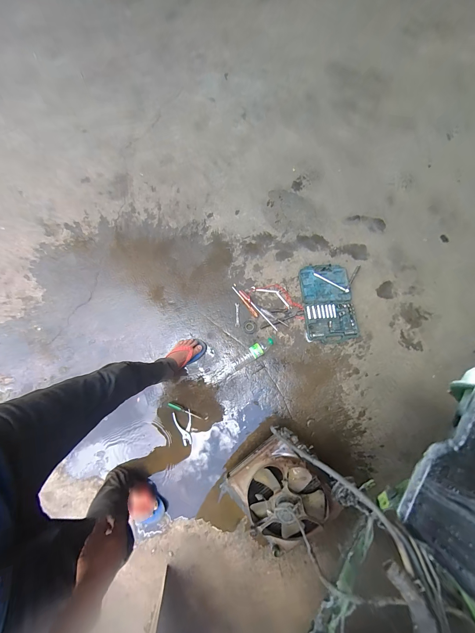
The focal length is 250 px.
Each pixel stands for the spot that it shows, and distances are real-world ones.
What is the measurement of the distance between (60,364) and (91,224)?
2.301 feet

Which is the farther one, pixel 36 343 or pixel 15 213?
pixel 15 213

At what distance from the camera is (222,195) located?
133.4 cm

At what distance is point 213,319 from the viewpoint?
121.3 cm

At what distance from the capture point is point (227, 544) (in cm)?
100.7

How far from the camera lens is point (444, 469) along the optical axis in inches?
17.95

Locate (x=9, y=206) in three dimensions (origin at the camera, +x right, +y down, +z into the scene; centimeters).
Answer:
(-116.0, -55.8, 128.7)

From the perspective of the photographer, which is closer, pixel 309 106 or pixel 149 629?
pixel 149 629

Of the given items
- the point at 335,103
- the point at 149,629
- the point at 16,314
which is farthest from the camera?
the point at 335,103

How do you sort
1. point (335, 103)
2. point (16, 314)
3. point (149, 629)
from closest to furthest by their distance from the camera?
point (149, 629), point (16, 314), point (335, 103)

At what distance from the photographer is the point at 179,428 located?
1085 millimetres

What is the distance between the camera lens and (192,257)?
4.144 ft

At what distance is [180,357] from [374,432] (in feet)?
2.947

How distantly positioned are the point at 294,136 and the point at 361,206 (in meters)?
0.522

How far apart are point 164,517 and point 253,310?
3.046 ft

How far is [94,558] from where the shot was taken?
0.424 m

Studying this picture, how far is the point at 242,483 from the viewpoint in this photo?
901 mm

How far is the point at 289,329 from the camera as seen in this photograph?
119.4cm

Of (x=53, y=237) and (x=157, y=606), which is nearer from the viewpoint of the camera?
(x=157, y=606)

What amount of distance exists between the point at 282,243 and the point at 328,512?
1.128 meters

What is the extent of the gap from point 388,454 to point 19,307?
1.790 metres

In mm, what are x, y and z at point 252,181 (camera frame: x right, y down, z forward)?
(82, -730, 1364)

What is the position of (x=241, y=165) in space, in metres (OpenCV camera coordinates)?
(0.020, -0.830, 1.385)
